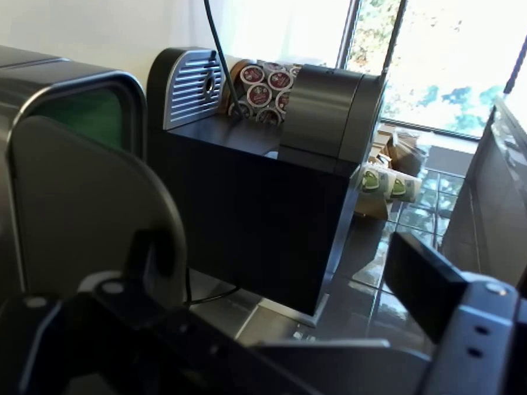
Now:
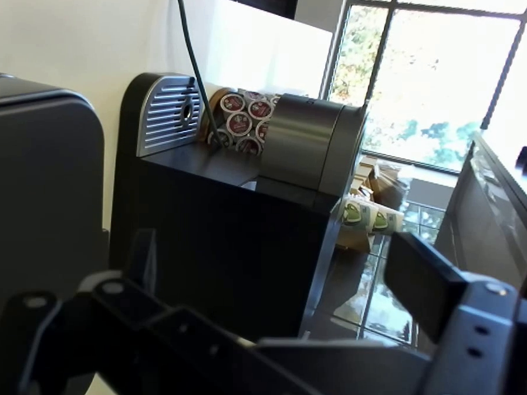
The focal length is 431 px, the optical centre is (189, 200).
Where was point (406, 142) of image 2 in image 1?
[426, 108]
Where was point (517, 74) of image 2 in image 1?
out of view
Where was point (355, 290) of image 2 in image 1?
[373, 257]
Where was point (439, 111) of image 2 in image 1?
[461, 75]
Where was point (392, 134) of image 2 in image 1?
[411, 101]
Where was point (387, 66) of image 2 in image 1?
[406, 30]
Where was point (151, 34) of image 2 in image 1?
[174, 9]
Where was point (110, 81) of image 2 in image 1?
[136, 58]
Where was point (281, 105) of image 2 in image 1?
[302, 76]
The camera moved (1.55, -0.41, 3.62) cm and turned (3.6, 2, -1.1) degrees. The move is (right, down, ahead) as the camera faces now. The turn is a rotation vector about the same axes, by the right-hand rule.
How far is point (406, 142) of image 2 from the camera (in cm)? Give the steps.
Same point in image 1: (426, 108)
Lens distortion: small
Without the rotation = (426, 108) rotated by (-3.6, -2, 1.1) degrees = (406, 142)
Disparity in x = 406 - 406 = 0 px, too small to triangulate
Depth by eye: about 395.5 cm
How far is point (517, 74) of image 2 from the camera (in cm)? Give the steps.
Same point in image 1: out of view, so can't triangulate
Depth by eye: about 338.0 cm
